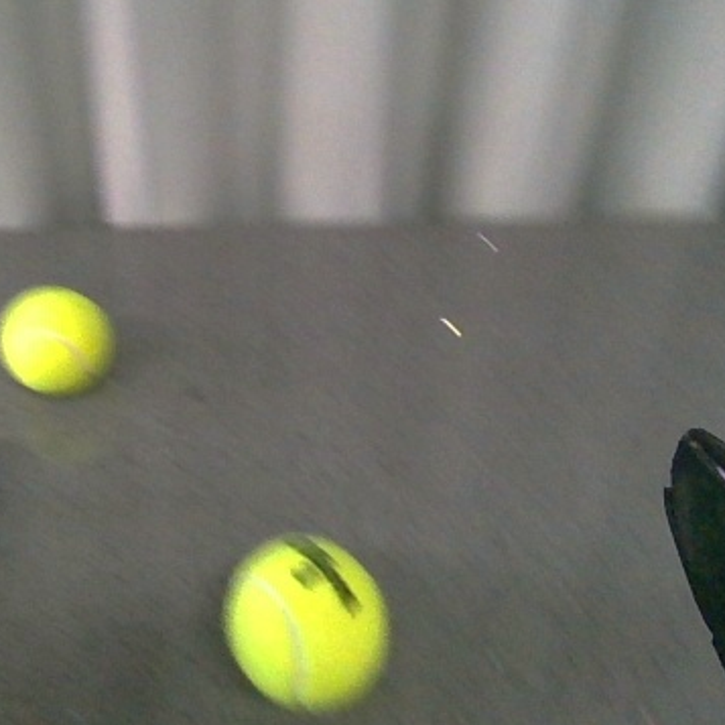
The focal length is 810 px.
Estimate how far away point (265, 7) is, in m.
0.640
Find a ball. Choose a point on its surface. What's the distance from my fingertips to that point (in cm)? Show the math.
Where the fingertips would meet: at (316, 447), depth ≈ 10.0 cm
Ball: at (303, 606), depth ≈ 32.5 cm
Ahead = object depth - fingertip depth = 32.5 - 10.0 = 22.5 cm
Right of the fingertips ≈ 1.3 cm
Down from the fingertips ≈ 11.5 cm
Total distance = sqrt(ahead^2 + right^2 + down^2) = sqrt(22.5^2 + 1.3^2 + 11.5^2) = 25.3 cm
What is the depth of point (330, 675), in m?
0.313
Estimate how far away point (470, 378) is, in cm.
54.1
